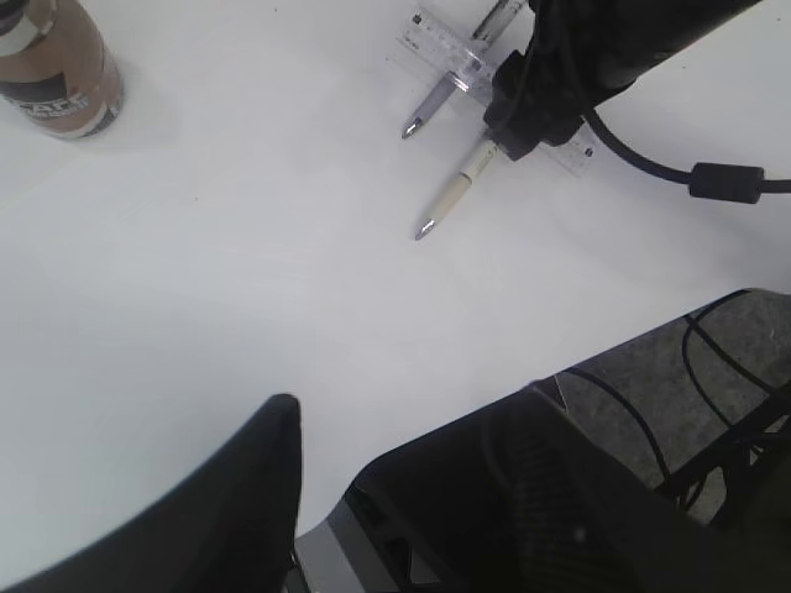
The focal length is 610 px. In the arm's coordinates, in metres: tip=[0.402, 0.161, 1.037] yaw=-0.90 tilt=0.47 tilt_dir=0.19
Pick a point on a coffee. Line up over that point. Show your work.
Coffee: pixel (58, 71)
Where the gripper would land: (302, 342)
Gap right in the image ≈ -0.119 m
Gap up in the image ≈ 0.131 m
Image right, in the arm's axes = (cos(yaw), sin(yaw)) = (cos(-0.90), sin(-0.90)) = (0.622, -0.783)
Image up, in the arm's axes = (-sin(yaw), cos(yaw)) = (0.783, 0.622)
Move = gap right · image right + gap up · image up = -0.119 · (0.622, -0.783) + 0.131 · (0.783, 0.622) = (0.029, 0.175) m
New position = tip + move = (0.402, 0.161) + (0.029, 0.175) = (0.431, 0.336) m
Distance to move = √(0.029² + 0.175²) = 0.177 m
Lined up already (within 0.02 m)? 0.177 ≥ 0.02, so no
